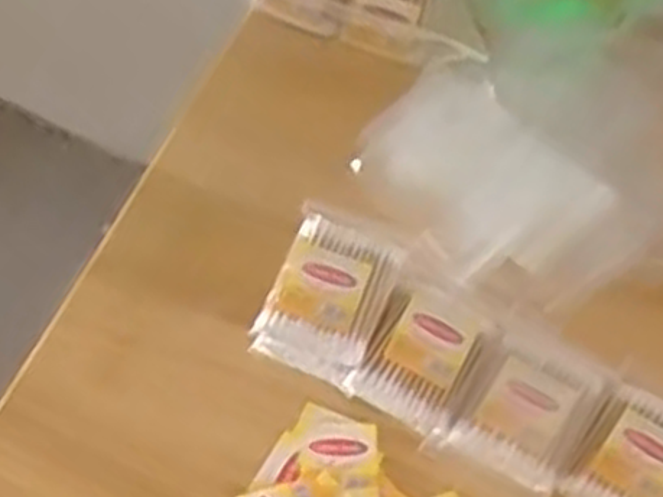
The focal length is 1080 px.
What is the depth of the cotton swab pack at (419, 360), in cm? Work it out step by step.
Edges: (451, 296), (385, 414)
Physical span ≈ 7.0 cm
Apparent span = sqrt((451 - 385)^2 + (414 - 296)^2) = 135 px
Depth = focal length * physical span / apparent span = 1080 * 7.0 / 135 = 56.0 cm
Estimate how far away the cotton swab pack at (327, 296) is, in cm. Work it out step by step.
Edges: (360, 220), (294, 369)
Physical span ≈ 8.5 cm
Apparent span = sqrt((360 - 294)^2 + (369 - 220)^2) = 163 px
Depth = focal length * physical span / apparent span = 1080 * 8.5 / 163 = 56.3 cm
